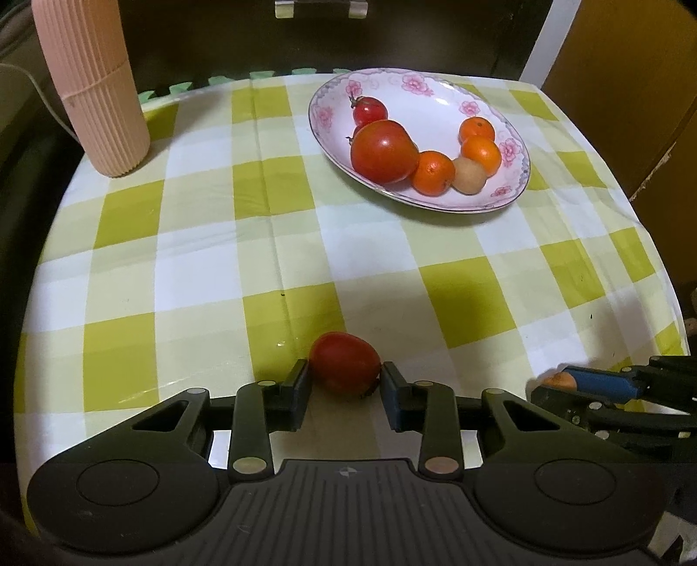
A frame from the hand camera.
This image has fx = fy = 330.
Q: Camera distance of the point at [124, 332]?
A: About 161 millimeters.
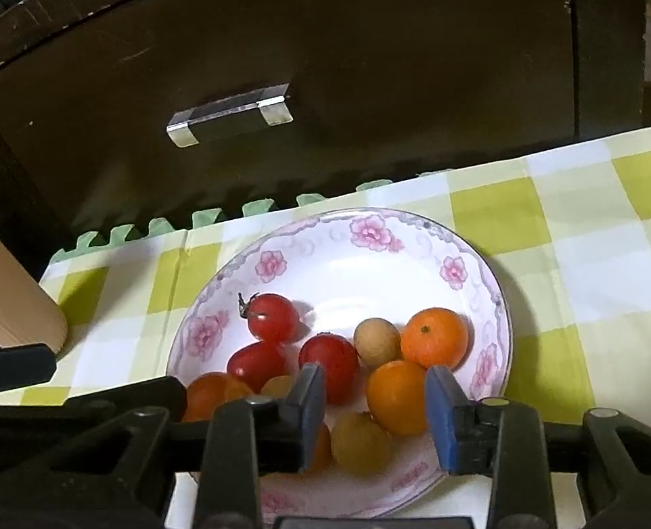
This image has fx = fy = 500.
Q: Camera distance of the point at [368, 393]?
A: About 226 millimeters.
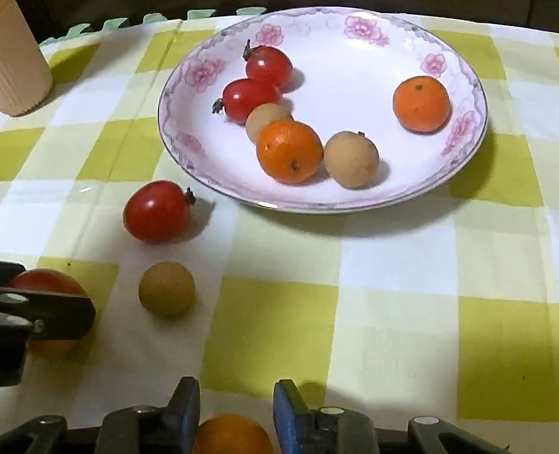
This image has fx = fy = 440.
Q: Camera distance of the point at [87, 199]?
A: About 246 millimeters.
